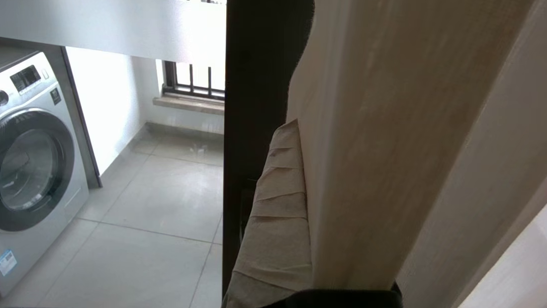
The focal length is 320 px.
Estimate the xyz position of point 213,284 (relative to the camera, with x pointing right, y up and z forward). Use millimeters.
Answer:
(-263, -573, 1446)

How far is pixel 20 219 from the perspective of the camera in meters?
1.242

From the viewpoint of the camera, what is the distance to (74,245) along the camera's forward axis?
1.528 meters

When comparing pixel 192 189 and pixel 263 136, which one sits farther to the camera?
pixel 192 189

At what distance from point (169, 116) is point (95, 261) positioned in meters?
1.057

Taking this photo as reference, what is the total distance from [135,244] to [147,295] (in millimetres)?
273

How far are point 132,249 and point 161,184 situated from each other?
44.5 centimetres

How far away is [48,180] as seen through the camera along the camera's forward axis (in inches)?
54.37

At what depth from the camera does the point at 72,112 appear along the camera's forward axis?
147.3cm

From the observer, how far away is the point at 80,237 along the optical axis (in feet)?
5.135

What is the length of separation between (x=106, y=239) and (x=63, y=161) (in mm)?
420

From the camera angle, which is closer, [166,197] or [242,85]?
[242,85]

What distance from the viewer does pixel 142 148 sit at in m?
2.121

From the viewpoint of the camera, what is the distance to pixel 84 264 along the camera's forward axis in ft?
4.778

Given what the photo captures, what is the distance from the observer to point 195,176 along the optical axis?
77.34 inches

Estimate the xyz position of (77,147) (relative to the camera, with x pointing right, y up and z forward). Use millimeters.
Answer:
(-912, 29, 1509)

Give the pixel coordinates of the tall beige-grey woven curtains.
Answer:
(401, 129)

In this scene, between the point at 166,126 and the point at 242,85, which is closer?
the point at 242,85
